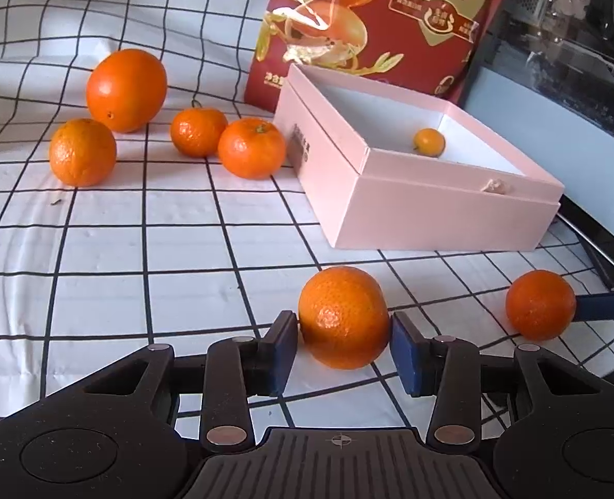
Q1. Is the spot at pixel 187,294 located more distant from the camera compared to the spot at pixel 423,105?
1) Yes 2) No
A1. 2) No

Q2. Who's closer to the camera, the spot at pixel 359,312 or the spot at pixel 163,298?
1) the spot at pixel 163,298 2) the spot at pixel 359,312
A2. 2) the spot at pixel 359,312

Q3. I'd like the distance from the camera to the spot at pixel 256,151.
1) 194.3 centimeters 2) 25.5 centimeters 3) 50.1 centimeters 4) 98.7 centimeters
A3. 2) 25.5 centimeters

